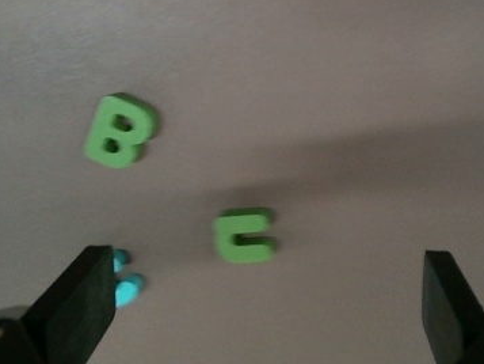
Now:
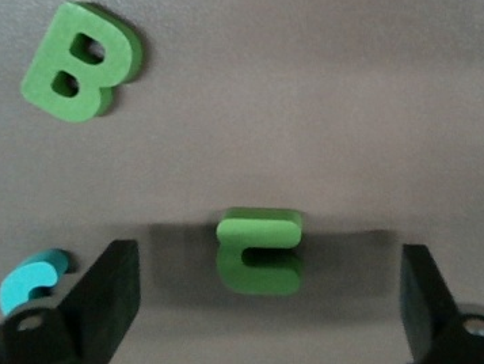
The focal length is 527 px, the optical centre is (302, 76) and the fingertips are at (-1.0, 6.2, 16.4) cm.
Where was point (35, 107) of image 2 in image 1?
[93, 161]
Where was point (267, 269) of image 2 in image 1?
[249, 246]
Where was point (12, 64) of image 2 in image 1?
[75, 136]
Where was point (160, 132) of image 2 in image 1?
[175, 167]
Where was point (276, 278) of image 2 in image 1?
[255, 251]
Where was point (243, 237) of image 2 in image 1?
[229, 227]
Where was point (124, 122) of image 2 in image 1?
[150, 164]
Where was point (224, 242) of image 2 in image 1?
[217, 231]
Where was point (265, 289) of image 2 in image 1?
[248, 259]
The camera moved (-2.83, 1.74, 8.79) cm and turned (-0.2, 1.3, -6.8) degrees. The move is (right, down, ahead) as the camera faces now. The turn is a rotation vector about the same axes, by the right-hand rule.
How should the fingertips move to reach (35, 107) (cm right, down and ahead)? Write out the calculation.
Match in image 1: (93, 161)
Lens distortion: small
With the camera's turn undone = (93, 161) rotated by (0.2, -1.3, 6.8) degrees = (71, 134)
Disparity in x = 71 − 35 = 36 px
Pixels from centre = 71 − 302 = -231 px
Depth = (focal length × move right − pixels from centre × move ahead) ÷ disparity = (527 × (-2.83) − (-231) × 8.79) ÷ 36 = (-1491.41 − (-2030.49)) ÷ 36 = 539.08 ÷ 36 = 15.0 cm
Right of the camera = (x − centre x) × depth ÷ focal length = (35 − 302) × 15.0 ÷ 527 = -7.6 cm
Down from the camera = (y − centre y) × depth ÷ focal length = (107 − 76) × 15.0 ÷ 527 = 0.9 cm
From the fingertips = (right, down, depth) − fingertips = (-7.6, 0.9, 15.0) − (-1.0, 6.2, 16.4) = (-6.6, -5.3, -1.4) cm
Is that point where the fingertips would close? no
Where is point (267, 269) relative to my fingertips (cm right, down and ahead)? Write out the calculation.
Match in image 1: (249, 246)
Lens distortion: small
With the camera's turn undone = (249, 246) rotated by (0.2, -1.3, 6.8) degrees = (217, 236)
Disparity in x = 217 − 267 = -50 px
Pixels from centre = 217 − 302 = -85 px
Depth = (focal length × move right − pixels from centre × move ahead) ÷ disparity = (527 × (-2.83) − (-85) × 8.79) ÷ (-50) = (-1491.41 − (-747.15)) ÷ (-50) = -744.26 ÷ (-50) = 14.9 cm
Right of the camera = (x − centre x) × depth ÷ focal length = (267 − 302) × 14.9 ÷ 527 = -1.0 cm
Down from the camera = (y − centre y) × depth ÷ focal length = (269 − 76) × 14.9 ÷ 527 = 5.5 cm
From the fingertips = (right, down, depth) − fingertips = (-1.0, 5.5, 14.9) − (-1.0, 6.2, 16.4) = (0.0, -0.7, -1.5) cm
Is that point where the fingertips would close? yes
